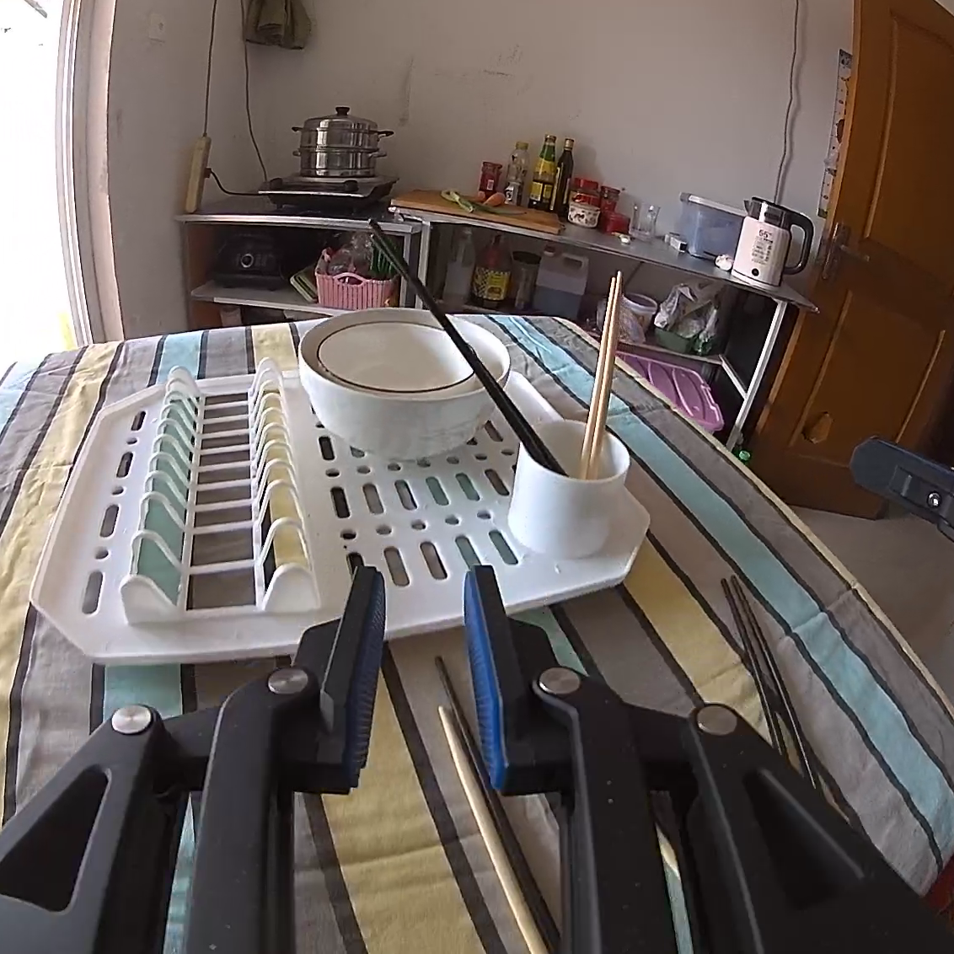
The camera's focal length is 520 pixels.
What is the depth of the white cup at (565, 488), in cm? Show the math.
True size ≈ 6.4 cm
Endpoints: (515, 473), (617, 505)
Apparent size = √((617 - 515)² + (505 - 473)²) = 107 px
Distance from the camera = focal length · true size / apparent size = 520 · 6.4 / 107 = 31.1 cm
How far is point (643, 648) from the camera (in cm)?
26.7
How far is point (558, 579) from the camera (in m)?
0.29
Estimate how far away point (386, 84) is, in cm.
141.9
